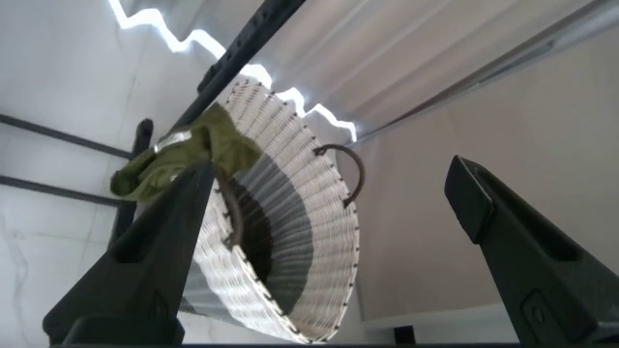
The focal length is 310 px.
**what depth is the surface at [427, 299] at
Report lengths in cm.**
108 centimeters

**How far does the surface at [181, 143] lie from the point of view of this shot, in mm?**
463 millimeters

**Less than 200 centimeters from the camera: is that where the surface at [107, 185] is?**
Yes

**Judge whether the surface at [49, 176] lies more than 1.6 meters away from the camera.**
No

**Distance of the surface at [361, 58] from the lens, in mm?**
1303 millimeters

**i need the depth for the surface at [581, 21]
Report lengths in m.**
1.10 meters

